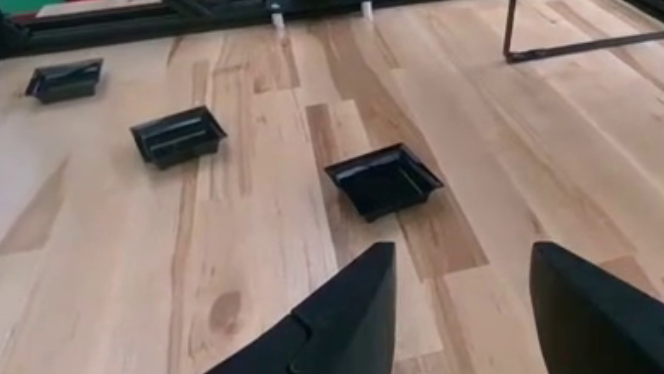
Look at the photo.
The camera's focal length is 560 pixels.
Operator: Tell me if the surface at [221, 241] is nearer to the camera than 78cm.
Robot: Yes
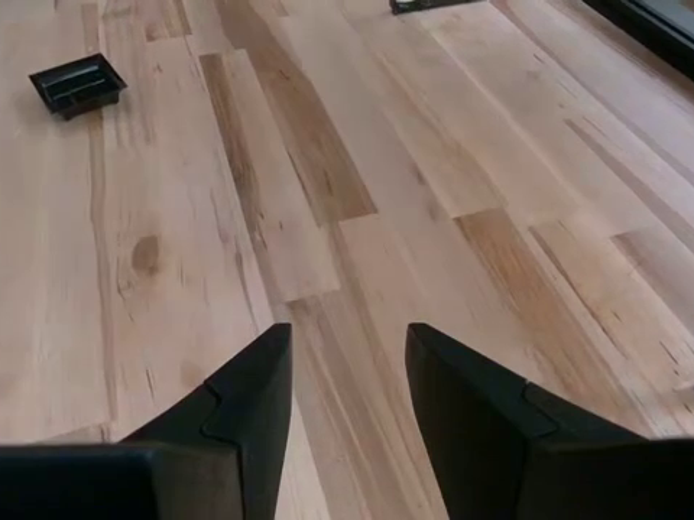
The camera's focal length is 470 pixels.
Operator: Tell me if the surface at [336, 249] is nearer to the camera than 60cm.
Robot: Yes
